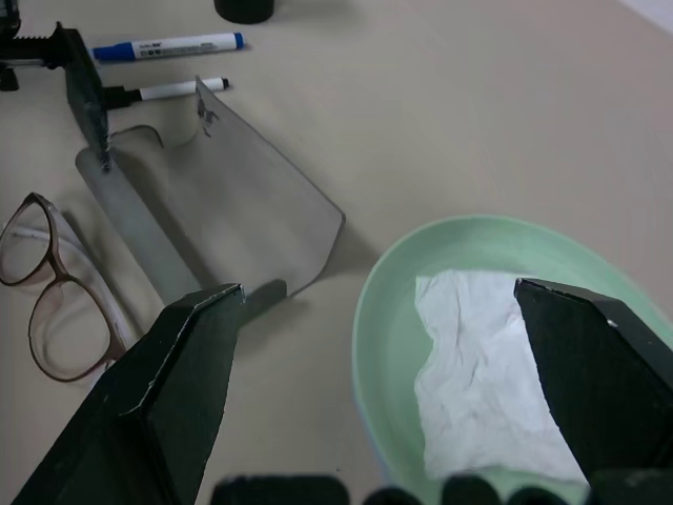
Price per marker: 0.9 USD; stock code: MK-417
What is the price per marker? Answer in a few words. 0.9 USD
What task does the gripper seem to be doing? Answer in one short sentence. It seems to be picking up or placing the white tissue or cloth on the green plate.
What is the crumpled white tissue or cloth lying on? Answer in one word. Plate
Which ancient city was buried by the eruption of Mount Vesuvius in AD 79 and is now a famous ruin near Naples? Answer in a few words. Pompeii
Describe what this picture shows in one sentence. A dark two-fingered gripper is seen above a pale surface holding a green plate with a crumpled white tissue or cloth, a pair of glasses, a flat metal tool and two markers.
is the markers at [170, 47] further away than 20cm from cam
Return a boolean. True
